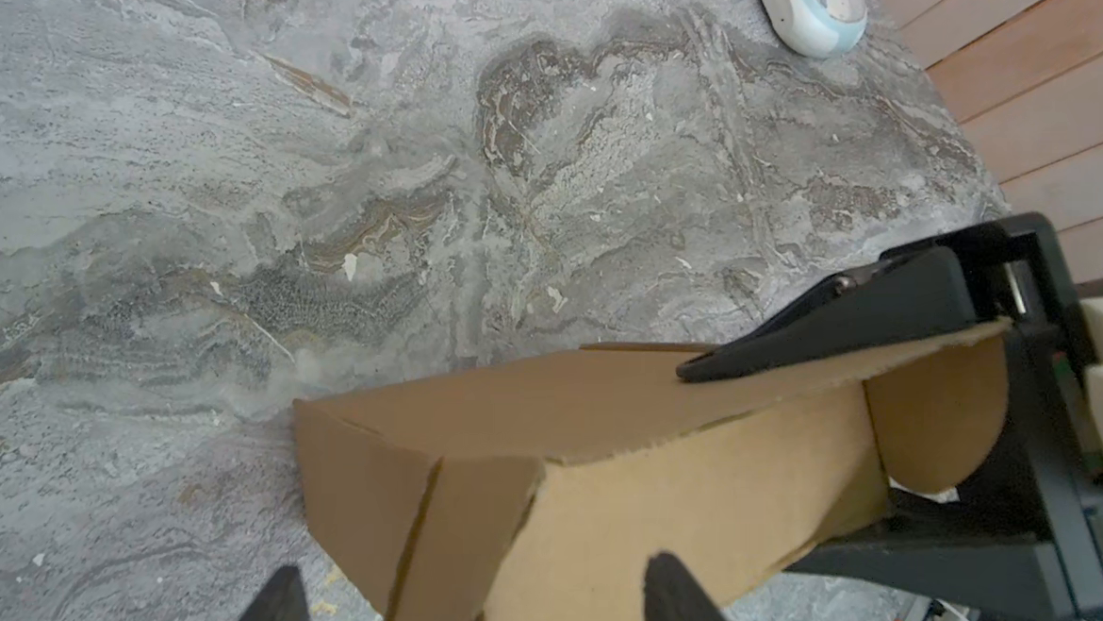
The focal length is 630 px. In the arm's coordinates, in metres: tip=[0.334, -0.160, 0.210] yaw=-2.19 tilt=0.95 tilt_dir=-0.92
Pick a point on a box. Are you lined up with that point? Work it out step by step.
Box: at (503, 487)
Going straight down, the gripper lands at: (281, 563)
Gap right in the picture ≈ 0.010 m
Gap up in the picture ≈ 0.015 m
Picture right, in the arm's axes = (cos(yaw), sin(yaw)) = (cos(-2.19), sin(-2.19)) = (-0.580, -0.814)
Picture up, in the arm's axes = (-sin(yaw), cos(yaw)) = (0.814, -0.580)
Move = gap right × picture right + gap up × picture up = 0.010 × (-0.580, -0.814) + 0.015 × (0.814, -0.580) = (0.006, -0.017) m
Target = tip + move = (0.334, -0.160) + (0.006, -0.017) = (0.340, -0.177) m
Distance to move = √(0.006² + (-0.017)²) = 0.018 m
Lined up (within 0.02 m)? 0.018 < 0.02, so yes
